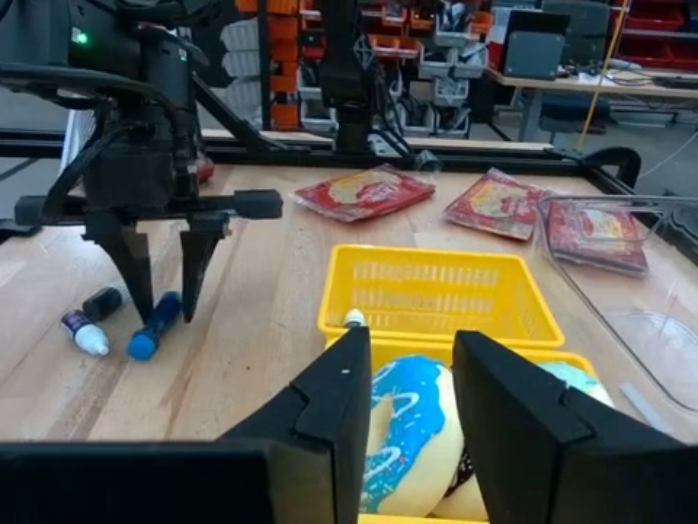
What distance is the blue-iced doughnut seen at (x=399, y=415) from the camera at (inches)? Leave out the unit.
8.5
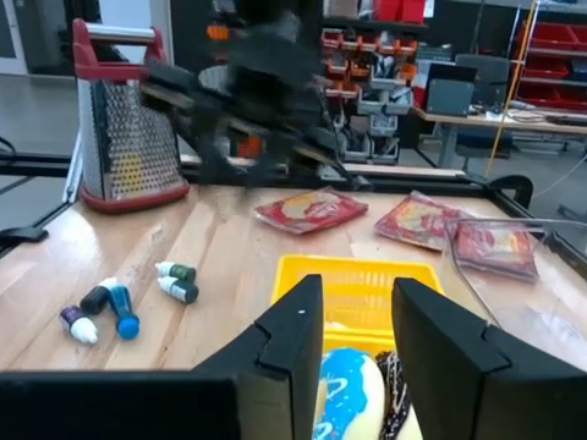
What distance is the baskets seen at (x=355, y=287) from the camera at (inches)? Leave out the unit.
15.5
